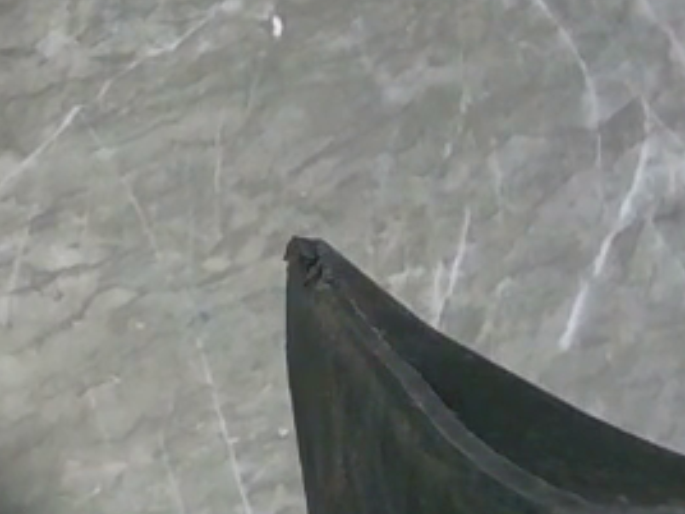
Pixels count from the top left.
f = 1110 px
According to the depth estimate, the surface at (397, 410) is nine centimetres from the camera.
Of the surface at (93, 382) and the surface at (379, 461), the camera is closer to the surface at (379, 461).
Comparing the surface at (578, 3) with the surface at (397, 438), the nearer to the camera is the surface at (397, 438).
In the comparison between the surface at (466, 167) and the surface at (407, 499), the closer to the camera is the surface at (407, 499).
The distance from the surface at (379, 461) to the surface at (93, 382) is thirty-two centimetres.
